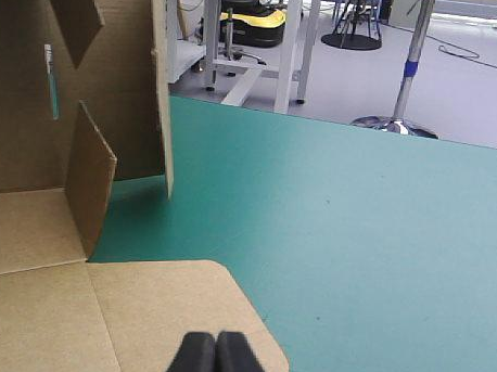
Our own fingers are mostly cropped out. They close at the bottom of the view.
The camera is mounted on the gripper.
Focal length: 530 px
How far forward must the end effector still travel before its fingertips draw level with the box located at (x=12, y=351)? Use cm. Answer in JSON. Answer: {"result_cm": 16.2}
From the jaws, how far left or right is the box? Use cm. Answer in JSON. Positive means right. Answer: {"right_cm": -11.4}
